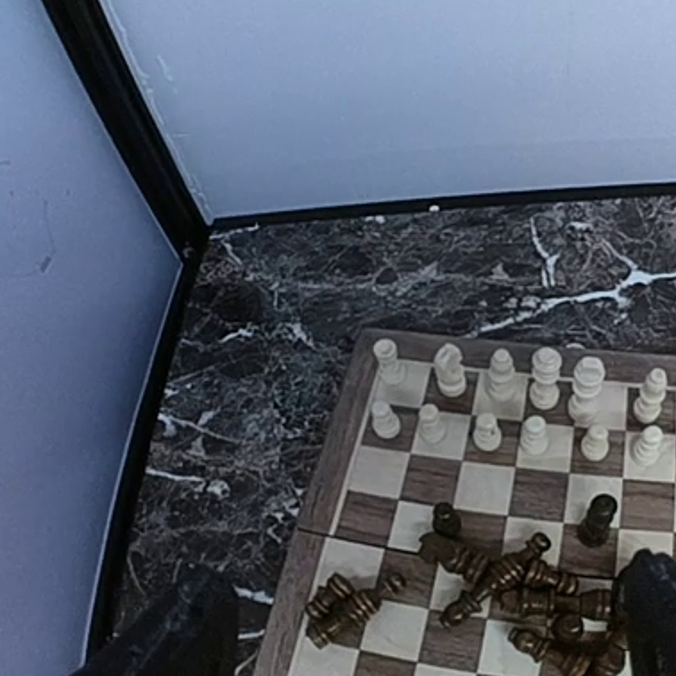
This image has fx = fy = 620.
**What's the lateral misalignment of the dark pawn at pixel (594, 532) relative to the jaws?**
Right 8.6 cm

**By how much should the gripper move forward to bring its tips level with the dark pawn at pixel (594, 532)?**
14.2 cm

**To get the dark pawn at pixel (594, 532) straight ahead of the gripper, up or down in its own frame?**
Down

